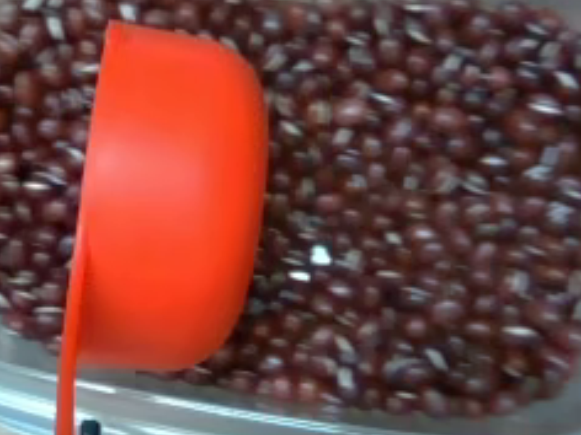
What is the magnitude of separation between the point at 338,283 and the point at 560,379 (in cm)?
4.7

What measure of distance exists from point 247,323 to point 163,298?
63 mm

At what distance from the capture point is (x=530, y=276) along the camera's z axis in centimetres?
18.1

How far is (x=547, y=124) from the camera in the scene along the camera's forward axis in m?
0.19

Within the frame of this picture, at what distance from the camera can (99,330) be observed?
0.12 m

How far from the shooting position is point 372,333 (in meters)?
0.18

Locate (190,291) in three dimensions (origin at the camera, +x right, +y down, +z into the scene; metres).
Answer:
(-0.016, 0.011, 0.125)

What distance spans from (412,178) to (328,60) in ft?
0.11

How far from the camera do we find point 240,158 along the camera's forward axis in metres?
0.13

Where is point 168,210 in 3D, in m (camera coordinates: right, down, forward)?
(-0.019, -0.001, 0.121)

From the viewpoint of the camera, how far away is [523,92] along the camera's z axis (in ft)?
0.62

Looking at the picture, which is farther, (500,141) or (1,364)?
(500,141)

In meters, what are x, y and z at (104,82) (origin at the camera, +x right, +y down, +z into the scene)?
(-0.029, -0.021, 0.124)

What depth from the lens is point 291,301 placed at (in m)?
0.19

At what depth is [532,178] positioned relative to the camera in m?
0.18

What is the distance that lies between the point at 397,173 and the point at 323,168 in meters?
0.02

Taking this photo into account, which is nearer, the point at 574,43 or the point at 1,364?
the point at 1,364

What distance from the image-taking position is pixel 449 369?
17.7cm

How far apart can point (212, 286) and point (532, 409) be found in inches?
3.05

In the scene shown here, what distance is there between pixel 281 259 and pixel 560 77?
68mm

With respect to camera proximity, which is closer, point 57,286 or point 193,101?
point 193,101
